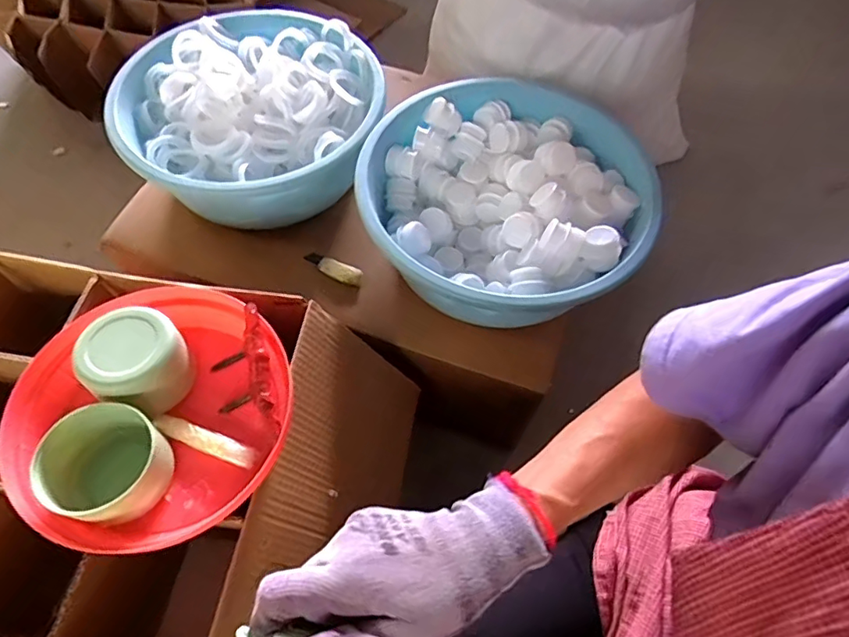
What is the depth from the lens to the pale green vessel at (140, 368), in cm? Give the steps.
Edges: (71, 361), (191, 361)
True span across the line of sight ≈ 10.8 cm
Apparent span = 191 - 71 = 120 px
Focal length ≈ 530 px
Depth = focal length * true span / apparent span = 530 * 10.8 / 120 = 47.7 cm
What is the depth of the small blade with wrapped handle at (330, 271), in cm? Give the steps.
Edges: (303, 258), (361, 280)
True span across the line of sight ≈ 8.9 cm
Apparent span = sqrt((361 - 303)^2 + (280 - 258)^2) = 62 px
Depth = focal length * true span / apparent span = 530 * 8.9 / 62 = 76.1 cm
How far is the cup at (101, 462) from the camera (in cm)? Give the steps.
Edges: (30, 463), (174, 462)
True span across the line of sight ≈ 12.0 cm
Apparent span = sqrt((174 - 30)^2 + (463 - 462)^2) = 144 px
Depth = focal length * true span / apparent span = 530 * 12.0 / 144 = 44.2 cm
